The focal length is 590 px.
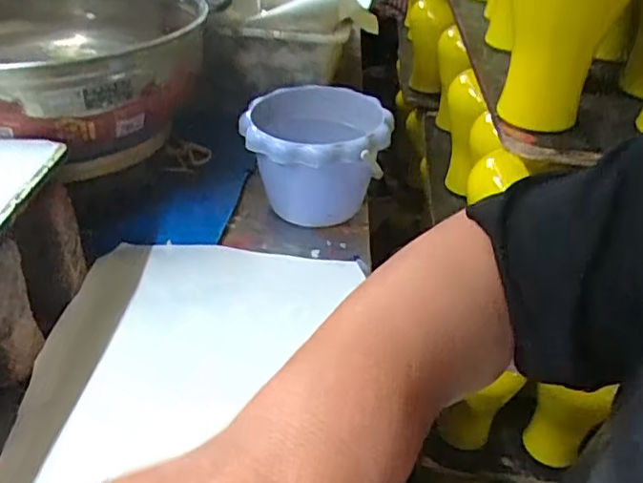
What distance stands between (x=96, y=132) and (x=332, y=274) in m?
0.260

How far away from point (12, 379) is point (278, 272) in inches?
9.73

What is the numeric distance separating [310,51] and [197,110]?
189mm

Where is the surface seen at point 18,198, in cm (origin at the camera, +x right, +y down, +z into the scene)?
(-22.4, -3.2, 43.6)

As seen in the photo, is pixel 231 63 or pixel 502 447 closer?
pixel 502 447

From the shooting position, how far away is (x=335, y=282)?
59.3 centimetres

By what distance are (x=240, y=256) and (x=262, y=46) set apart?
0.340 m

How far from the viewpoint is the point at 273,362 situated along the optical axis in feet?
1.754

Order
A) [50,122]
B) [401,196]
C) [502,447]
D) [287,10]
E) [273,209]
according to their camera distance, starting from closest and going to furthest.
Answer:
1. [50,122]
2. [273,209]
3. [502,447]
4. [287,10]
5. [401,196]

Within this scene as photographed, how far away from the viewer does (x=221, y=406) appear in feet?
1.710

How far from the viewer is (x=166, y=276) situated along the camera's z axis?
0.569 m

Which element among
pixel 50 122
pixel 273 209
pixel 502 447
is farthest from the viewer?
pixel 502 447

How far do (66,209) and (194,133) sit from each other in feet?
0.886

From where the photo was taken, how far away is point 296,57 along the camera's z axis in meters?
0.820

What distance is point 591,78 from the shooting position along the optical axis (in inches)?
21.77

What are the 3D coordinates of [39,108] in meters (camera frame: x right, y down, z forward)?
(-0.237, -0.112, 0.496)

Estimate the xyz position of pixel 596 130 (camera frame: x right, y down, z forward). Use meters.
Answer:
(0.248, -0.100, 0.532)

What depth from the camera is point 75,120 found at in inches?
20.09

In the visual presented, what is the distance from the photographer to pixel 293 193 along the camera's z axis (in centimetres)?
63.9

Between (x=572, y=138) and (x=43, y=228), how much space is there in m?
0.456

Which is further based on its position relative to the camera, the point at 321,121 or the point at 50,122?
the point at 321,121

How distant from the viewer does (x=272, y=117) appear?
2.369 ft

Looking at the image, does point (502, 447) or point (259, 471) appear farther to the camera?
point (502, 447)
